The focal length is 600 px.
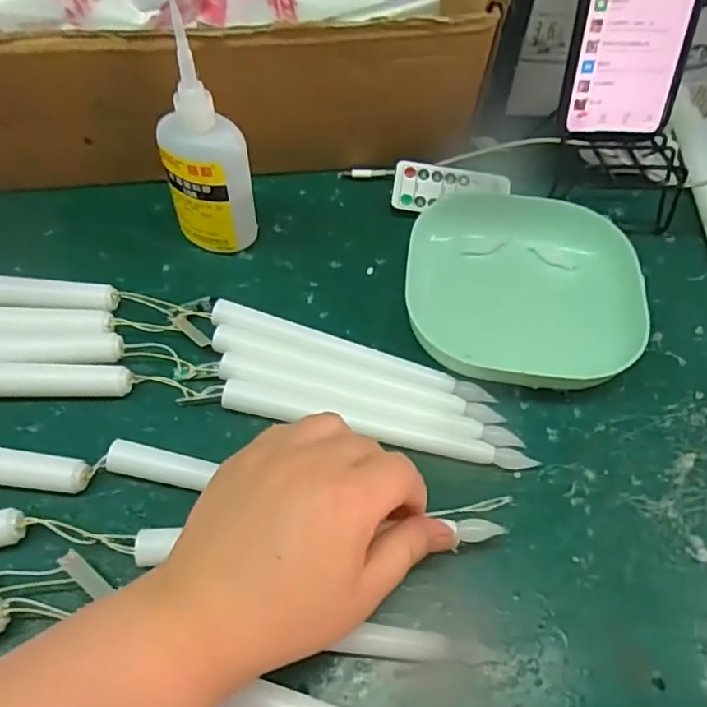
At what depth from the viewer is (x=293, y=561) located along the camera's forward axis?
0.22 meters

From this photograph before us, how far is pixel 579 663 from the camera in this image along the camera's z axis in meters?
0.28

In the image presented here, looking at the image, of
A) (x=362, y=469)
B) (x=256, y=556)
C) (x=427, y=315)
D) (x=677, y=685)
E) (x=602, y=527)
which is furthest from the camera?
(x=427, y=315)

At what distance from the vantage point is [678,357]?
375mm

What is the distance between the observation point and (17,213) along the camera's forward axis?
434 millimetres

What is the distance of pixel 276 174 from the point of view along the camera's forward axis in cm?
46.6

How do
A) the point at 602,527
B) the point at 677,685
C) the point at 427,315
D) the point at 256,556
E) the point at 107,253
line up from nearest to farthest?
1. the point at 256,556
2. the point at 677,685
3. the point at 602,527
4. the point at 427,315
5. the point at 107,253

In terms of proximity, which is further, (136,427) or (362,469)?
(136,427)

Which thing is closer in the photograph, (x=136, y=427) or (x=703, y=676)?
(x=703, y=676)

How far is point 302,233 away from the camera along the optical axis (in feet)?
1.41

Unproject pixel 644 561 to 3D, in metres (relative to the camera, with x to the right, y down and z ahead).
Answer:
(0.147, 0.106, 0.303)

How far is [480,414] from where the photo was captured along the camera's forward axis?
1.116 feet

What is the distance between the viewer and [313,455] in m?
0.24

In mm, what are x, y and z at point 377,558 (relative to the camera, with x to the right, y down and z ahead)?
(10, 86, 250)

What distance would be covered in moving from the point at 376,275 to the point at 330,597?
234 millimetres

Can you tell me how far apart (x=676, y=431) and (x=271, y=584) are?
0.839 feet

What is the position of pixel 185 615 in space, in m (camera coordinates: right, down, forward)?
(-0.060, 0.094, 0.214)

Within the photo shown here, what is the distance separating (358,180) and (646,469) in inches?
11.18

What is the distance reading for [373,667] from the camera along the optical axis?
0.899ft

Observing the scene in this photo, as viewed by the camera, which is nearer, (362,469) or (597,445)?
(362,469)

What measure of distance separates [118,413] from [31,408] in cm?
5.2

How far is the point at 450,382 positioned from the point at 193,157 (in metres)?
0.20

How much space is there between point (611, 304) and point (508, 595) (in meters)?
0.20
